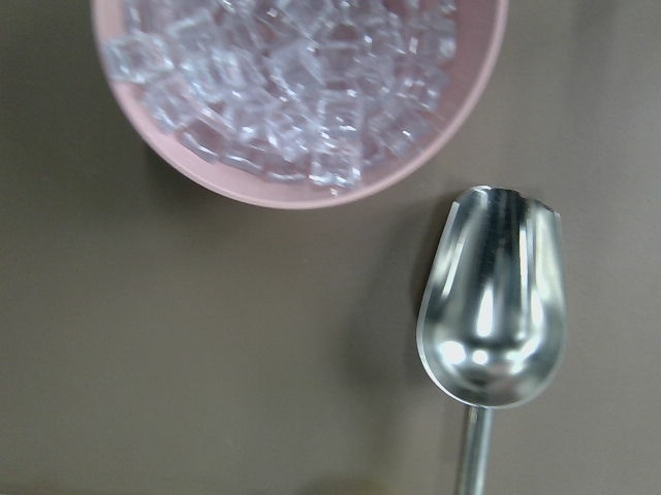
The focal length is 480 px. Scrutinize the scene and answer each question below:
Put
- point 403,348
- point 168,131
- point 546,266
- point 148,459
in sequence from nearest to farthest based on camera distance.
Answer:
point 168,131 → point 546,266 → point 403,348 → point 148,459

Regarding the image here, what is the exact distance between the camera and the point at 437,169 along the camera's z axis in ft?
1.116

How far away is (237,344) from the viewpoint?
36.8 cm

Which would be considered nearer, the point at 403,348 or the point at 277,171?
the point at 277,171

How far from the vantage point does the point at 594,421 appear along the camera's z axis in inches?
14.67

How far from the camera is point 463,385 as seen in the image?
1.069ft

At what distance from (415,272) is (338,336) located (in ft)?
0.251

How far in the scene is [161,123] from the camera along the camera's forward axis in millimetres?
269

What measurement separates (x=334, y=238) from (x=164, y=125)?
140 mm

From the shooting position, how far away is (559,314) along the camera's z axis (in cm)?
33.8

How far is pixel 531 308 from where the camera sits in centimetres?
33.5

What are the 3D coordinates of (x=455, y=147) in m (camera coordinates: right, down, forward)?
(0.088, -0.069, 0.337)

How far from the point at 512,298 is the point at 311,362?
0.156 metres

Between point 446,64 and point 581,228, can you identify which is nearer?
point 446,64

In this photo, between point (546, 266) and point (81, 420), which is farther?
point (81, 420)

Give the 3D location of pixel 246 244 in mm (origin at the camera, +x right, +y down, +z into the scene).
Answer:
(-63, -1, 354)

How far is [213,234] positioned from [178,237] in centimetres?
2.6

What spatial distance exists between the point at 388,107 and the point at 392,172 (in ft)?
0.173

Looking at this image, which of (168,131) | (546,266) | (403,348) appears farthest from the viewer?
(403,348)

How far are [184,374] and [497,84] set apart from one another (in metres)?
0.316

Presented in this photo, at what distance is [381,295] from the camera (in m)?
0.358

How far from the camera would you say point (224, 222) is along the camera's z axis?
351 millimetres

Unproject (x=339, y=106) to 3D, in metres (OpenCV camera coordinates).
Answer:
(0.005, -0.087, 0.298)
